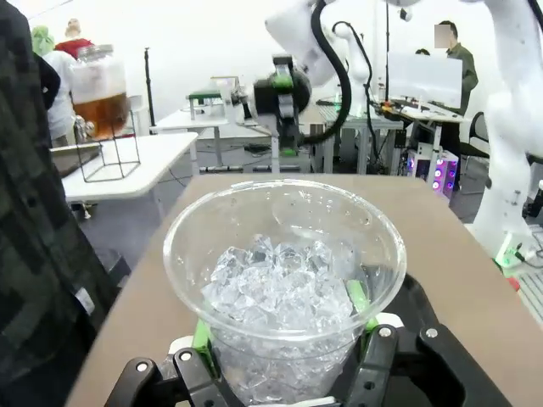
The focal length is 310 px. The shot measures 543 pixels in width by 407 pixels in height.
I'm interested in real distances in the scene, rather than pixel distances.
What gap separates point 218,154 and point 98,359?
3.10 meters

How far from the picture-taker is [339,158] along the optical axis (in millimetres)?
2829

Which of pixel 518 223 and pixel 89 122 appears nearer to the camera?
pixel 518 223

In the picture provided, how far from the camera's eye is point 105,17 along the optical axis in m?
2.68

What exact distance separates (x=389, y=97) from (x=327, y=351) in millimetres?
2607

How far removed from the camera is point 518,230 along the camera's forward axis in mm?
572

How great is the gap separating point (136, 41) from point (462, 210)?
3.79m

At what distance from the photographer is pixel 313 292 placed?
0.13 meters

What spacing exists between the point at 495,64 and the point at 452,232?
3741 millimetres

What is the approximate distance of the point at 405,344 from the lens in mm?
99

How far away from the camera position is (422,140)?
244.2 centimetres

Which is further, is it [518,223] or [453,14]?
[453,14]

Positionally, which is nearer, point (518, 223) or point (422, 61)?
point (518, 223)

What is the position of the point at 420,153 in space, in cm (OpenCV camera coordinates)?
(124.6, -46.0, 235.4)

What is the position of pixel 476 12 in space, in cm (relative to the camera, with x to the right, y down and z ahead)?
(243.2, -234.0, 251.5)

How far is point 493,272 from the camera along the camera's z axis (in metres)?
0.41

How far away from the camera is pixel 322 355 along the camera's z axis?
10.0cm
